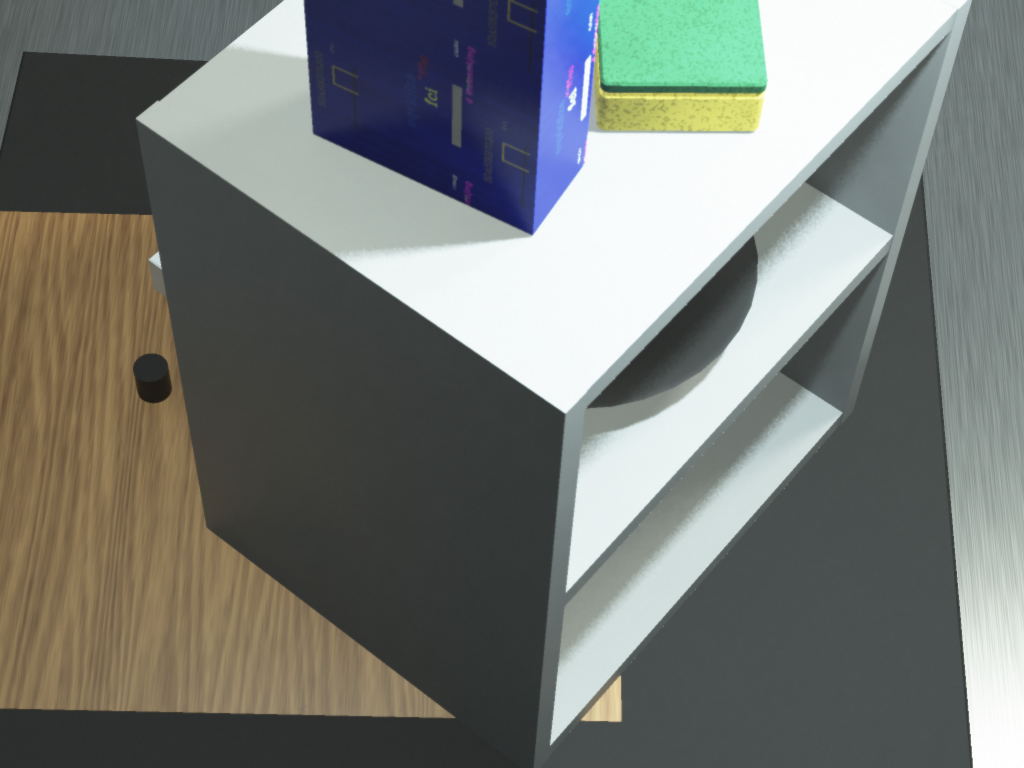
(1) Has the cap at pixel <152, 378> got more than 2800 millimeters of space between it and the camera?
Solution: No.
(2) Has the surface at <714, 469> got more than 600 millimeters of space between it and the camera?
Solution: Yes.
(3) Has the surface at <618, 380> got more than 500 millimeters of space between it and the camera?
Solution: Yes.
